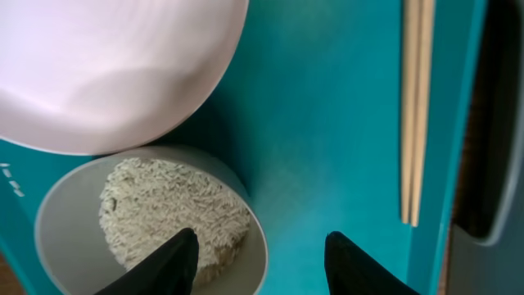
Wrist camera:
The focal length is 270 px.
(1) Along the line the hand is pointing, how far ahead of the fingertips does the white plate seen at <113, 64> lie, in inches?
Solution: 3.2 in
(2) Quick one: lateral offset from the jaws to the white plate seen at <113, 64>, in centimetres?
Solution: 8.3 cm to the left
